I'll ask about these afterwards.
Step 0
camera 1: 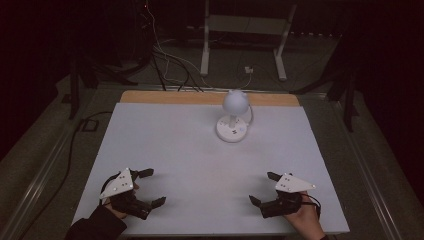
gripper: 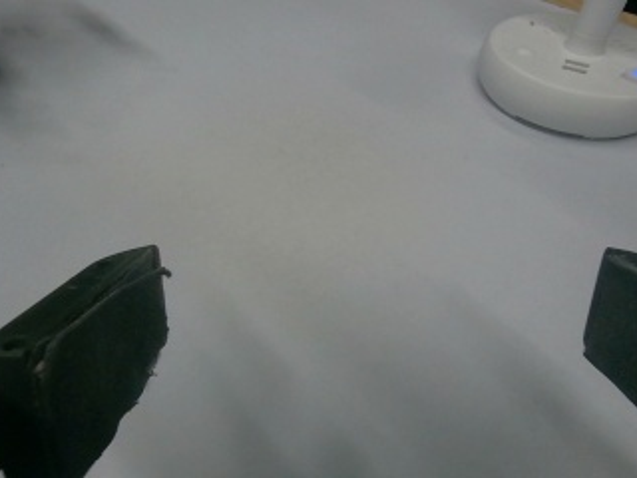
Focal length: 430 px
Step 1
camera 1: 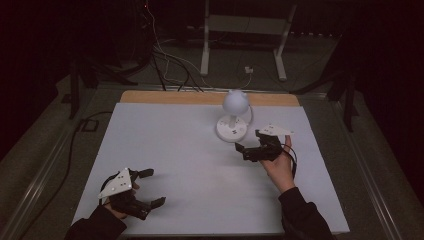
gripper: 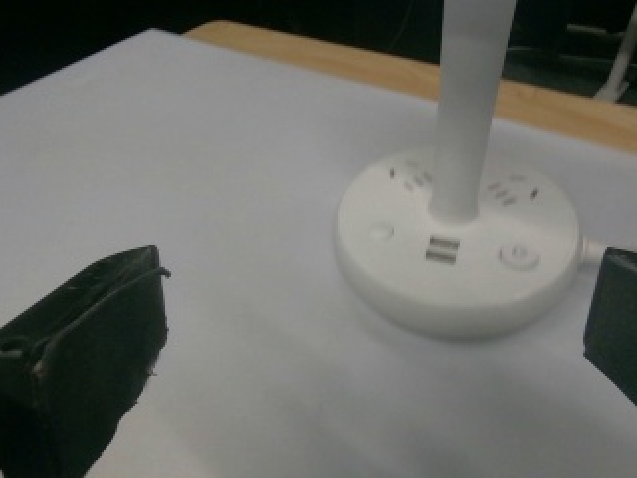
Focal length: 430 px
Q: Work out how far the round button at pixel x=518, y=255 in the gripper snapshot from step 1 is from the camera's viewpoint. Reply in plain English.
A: Along the camera's viewing axis, the round button at pixel x=518, y=255 in the gripper snapshot from step 1 is 18.6 cm out.
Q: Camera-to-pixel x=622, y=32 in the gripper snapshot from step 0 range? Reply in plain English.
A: The distance between the lens and pixel x=622, y=32 in the gripper snapshot from step 0 is 27.7 cm.
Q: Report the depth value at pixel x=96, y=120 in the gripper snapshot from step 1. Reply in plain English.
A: From the look of it, pixel x=96, y=120 in the gripper snapshot from step 1 is 38.9 cm from the camera.
